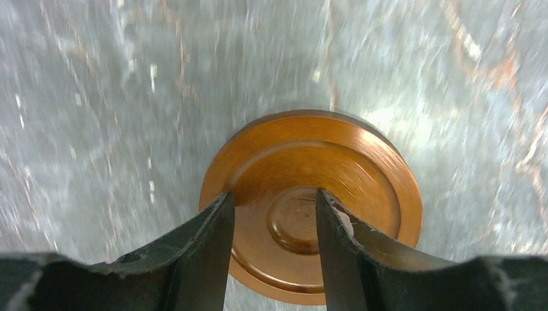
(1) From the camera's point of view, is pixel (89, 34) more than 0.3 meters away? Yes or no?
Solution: No.
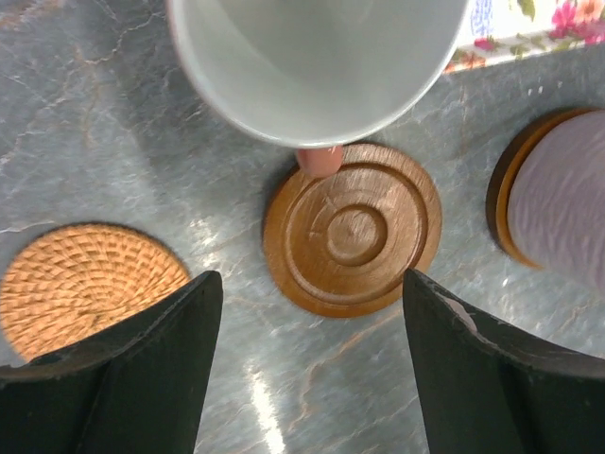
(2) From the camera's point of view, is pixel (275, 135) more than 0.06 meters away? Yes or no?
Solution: Yes.
